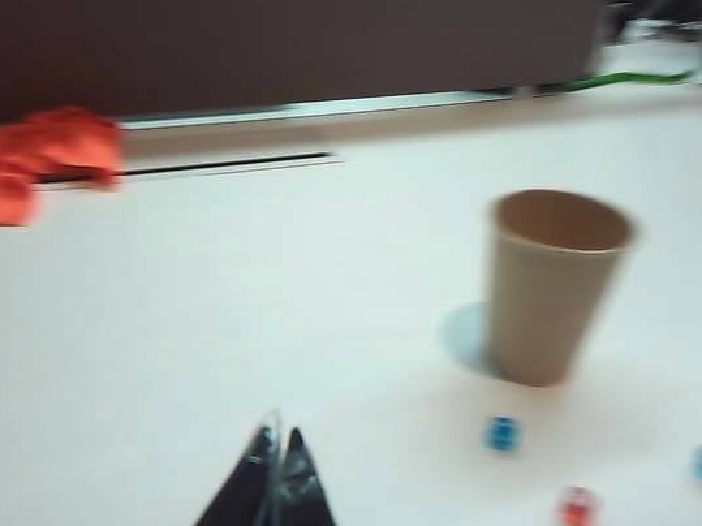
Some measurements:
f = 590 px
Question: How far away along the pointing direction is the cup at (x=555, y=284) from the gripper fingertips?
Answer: approx. 17.5 centimeters

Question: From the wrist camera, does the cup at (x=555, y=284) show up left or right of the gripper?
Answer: right

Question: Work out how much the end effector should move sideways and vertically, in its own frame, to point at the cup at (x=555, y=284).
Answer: 11.6 centimeters to the right, then 9.2 centimeters down

